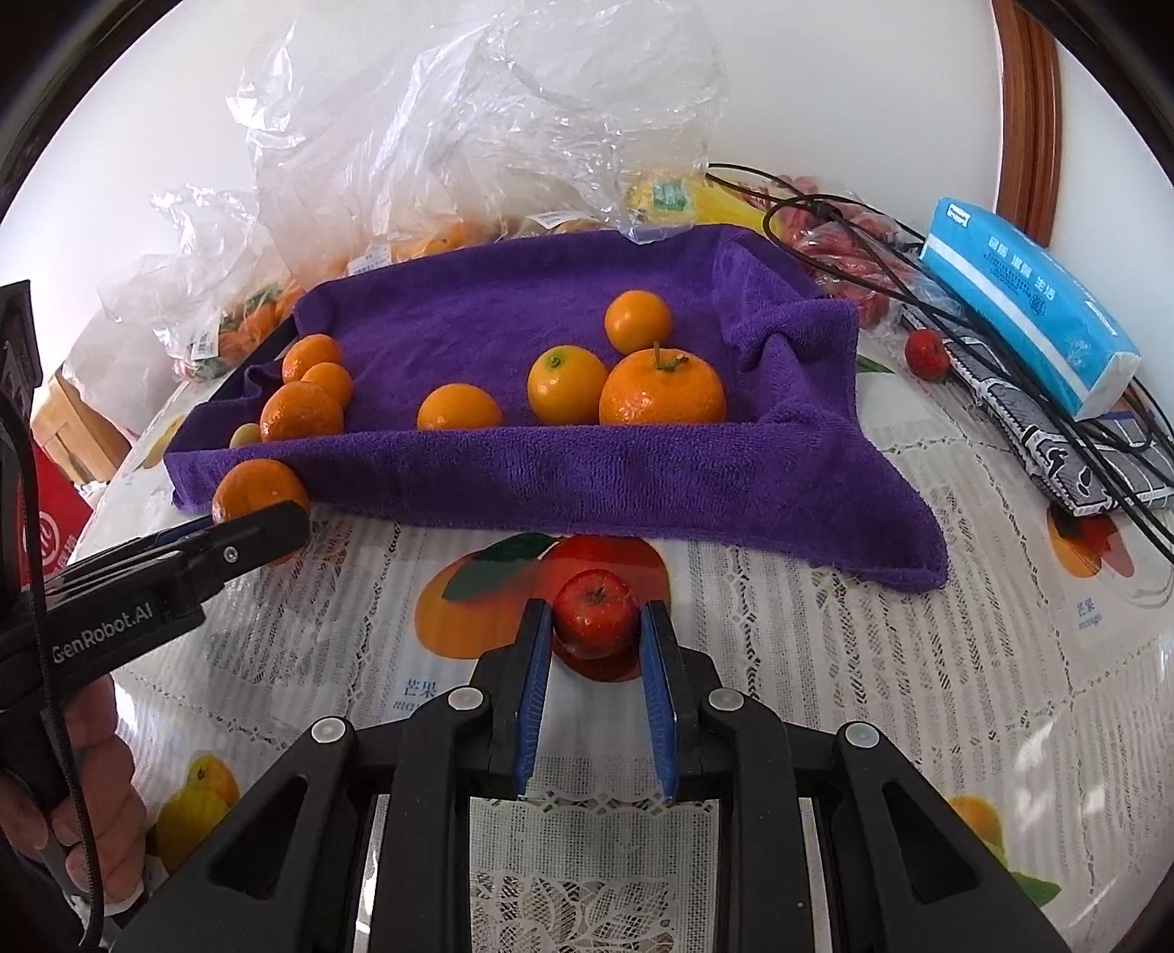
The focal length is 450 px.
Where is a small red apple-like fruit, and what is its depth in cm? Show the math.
Location: (596, 612)
Edges: (586, 570), (605, 657)
Apparent span = √((605 − 586)² + (657 − 570)²) = 89 px
Physical span ≈ 2.3 cm
Distance from the camera = focal length × physical span ÷ apparent span = 450 × 2.3 ÷ 89 = 11.6 cm
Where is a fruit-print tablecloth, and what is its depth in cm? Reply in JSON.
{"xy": [880, 660], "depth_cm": 10.9}
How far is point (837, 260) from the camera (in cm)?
22.1
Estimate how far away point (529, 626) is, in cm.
10.2
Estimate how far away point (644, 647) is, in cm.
10.4
